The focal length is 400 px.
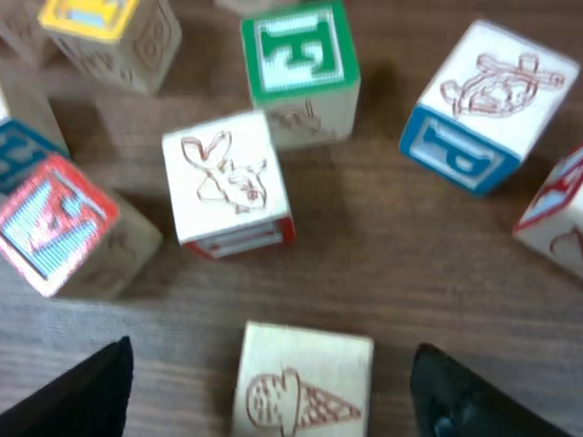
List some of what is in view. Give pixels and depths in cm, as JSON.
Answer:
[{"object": "blue-sided cube", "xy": [484, 103], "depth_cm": 10.5}, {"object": "rabbit-drawing cube", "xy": [227, 182], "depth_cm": 10.2}, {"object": "red ice-cream drawing", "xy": [300, 382], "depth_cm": 8.8}, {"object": "green-faced cube", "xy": [294, 55], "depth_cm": 11.1}, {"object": "red-faced cube", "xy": [51, 231], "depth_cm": 10.2}]

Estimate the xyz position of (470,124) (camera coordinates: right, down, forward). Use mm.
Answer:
(46, -24, 104)

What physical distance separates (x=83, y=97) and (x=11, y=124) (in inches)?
1.48

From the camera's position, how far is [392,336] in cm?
11.8

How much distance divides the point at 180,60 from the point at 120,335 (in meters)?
0.102

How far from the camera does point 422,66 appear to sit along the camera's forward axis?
14.2 centimetres

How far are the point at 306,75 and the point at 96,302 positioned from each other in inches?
3.83

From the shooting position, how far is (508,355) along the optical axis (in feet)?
0.379

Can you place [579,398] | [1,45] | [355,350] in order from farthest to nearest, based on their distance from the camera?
[1,45]
[579,398]
[355,350]

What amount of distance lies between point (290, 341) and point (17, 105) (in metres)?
0.111

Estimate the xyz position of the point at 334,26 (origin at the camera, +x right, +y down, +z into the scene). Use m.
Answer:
(0.012, -0.055, 0.112)

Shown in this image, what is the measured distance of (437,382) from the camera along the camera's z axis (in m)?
0.082

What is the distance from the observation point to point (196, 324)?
0.402 feet

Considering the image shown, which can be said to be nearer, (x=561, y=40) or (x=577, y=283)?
(x=577, y=283)

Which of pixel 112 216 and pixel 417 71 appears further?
pixel 417 71

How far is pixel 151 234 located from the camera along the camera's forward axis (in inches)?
4.78

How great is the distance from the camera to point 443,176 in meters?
0.128

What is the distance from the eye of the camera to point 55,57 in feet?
0.502
